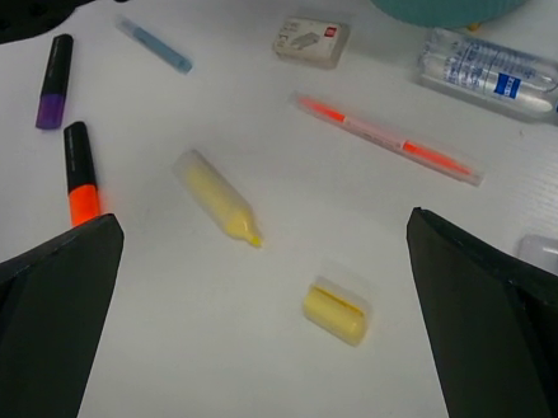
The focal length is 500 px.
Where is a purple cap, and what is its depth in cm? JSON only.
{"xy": [51, 107], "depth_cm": 49.3}
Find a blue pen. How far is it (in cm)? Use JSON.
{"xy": [127, 27], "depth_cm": 49.7}
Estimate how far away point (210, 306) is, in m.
0.367
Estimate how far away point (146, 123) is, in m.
0.449
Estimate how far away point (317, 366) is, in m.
0.322
